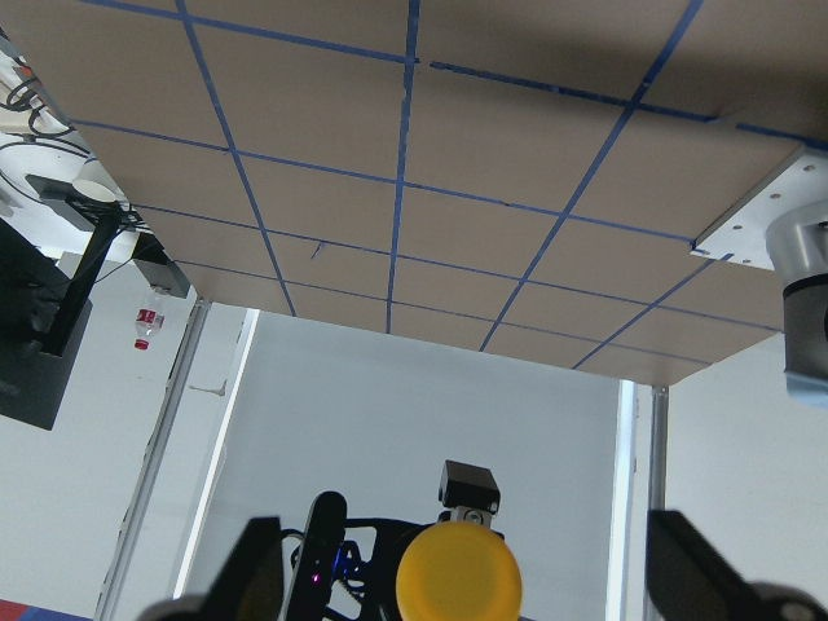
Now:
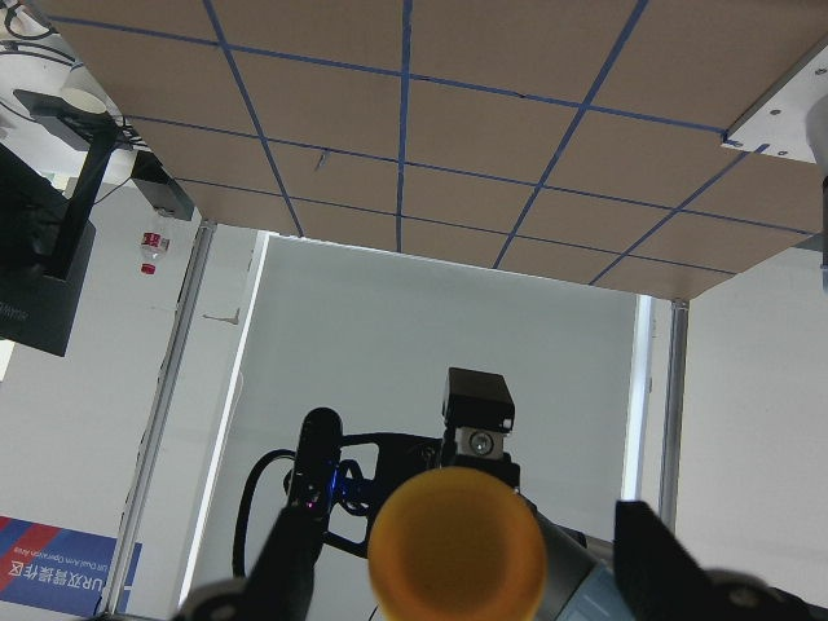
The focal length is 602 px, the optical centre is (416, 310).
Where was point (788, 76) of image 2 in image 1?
[747, 198]
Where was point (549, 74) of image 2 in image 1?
[531, 187]
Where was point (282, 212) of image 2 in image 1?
[277, 294]
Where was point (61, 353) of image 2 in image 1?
[49, 427]
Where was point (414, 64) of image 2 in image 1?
[408, 174]
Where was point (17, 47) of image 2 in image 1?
[35, 139]
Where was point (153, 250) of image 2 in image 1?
[147, 326]
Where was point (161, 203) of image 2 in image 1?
[158, 281]
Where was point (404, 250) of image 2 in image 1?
[393, 332]
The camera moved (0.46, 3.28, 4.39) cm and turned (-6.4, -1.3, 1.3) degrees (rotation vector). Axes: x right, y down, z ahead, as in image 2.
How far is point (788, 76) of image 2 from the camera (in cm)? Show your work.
Same point in image 1: (747, 198)
Lens distortion: small
With the camera's turn undone = (747, 198) rotated by (6.4, 1.3, -1.3) degrees = (771, 117)
Shift in y = 117 − 76 = 41 px
Pixels from centre = 117 − 310 = -193 px
Depth = (focal length × move down − pixels from centre × move ahead) ÷ shift = (602 × 3.28 − (-193) × 4.39) ÷ 41 = (1974.56 − (-847.27)) ÷ 41 = 2821.83 ÷ 41 = 68.8 cm
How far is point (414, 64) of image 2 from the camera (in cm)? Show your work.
Same point in image 1: (408, 174)
Lens distortion: small
With the camera's turn undone = (408, 174) rotated by (6.4, 1.3, -1.3) degrees = (418, 101)
Shift in y = 101 − 64 = 37 px
Pixels from centre = 101 − 310 = -209 px
Depth = (focal length × move down − pixels from centre × move ahead) ÷ shift = (602 × 3.28 − (-209) × 4.39) ÷ 37 = (1974.56 − (-917.51)) ÷ 37 = 2892.07 ÷ 37 = 78.2 cm
